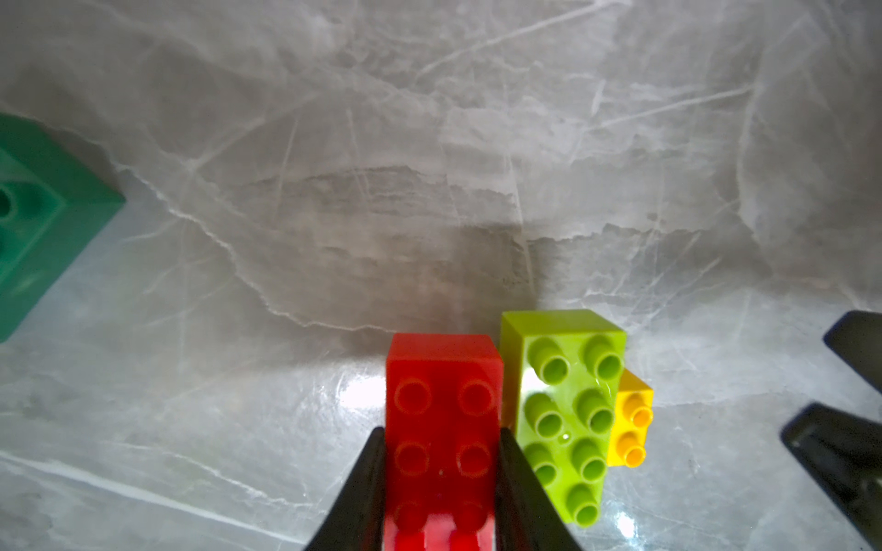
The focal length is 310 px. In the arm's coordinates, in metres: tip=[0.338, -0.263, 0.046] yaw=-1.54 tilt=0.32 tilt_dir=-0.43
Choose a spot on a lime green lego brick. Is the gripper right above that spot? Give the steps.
Lime green lego brick: at (562, 349)
Where the gripper would land: (439, 447)
Offset right in the picture ≈ 0.039 m
Offset up in the picture ≈ 0.027 m
Picture right, in the arm's axes = (cos(yaw), sin(yaw)) = (cos(-1.54), sin(-1.54)) = (0.031, -1.000)
Picture up, in the arm's axes = (-sin(yaw), cos(yaw)) = (1.000, 0.031)
Move = offset right * picture right + offset up * picture up = 0.039 * (0.031, -1.000) + 0.027 * (1.000, 0.031) = (0.028, -0.038) m
Target = tip + move = (0.338, -0.263) + (0.028, -0.038) = (0.366, -0.301) m
Distance to move = sqrt(0.028^2 + (-0.038)^2) = 0.047 m
Lined up (within 0.02 m)? 0.047 >= 0.02, so no
